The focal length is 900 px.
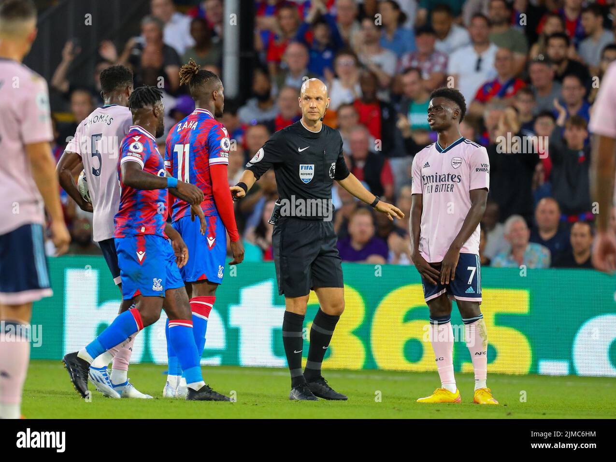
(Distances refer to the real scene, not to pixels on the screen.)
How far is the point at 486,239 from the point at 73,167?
6391mm

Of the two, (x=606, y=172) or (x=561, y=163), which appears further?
(x=561, y=163)

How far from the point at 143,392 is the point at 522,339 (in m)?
4.59

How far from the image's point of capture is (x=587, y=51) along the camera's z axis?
13.2 m

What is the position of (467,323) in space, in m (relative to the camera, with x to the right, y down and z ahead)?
(1.29, 0.75, 7.31)

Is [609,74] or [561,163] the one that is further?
[561,163]

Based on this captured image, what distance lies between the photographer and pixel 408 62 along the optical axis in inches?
541

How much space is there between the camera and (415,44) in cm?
1392

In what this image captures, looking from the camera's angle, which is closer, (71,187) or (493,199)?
(71,187)

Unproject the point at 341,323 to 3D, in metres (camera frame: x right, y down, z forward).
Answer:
(0.39, 1.08, 10.51)

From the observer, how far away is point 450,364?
294 inches

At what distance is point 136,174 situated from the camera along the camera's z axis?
20.9 feet

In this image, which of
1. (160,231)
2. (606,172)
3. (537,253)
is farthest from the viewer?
(537,253)

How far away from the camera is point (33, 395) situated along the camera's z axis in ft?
23.0

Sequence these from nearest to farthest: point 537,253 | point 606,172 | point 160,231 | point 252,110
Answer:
point 606,172 < point 160,231 < point 537,253 < point 252,110

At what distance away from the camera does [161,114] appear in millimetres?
6916

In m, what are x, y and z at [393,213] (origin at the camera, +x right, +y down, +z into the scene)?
(0.74, -0.15, 7.78)

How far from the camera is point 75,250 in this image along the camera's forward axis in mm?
13236

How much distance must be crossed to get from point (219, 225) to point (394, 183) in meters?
6.03

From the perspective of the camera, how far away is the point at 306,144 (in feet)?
24.3

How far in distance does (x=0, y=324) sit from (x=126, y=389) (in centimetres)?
250

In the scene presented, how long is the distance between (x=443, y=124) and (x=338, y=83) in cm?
654

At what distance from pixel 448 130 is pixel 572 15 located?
6943mm
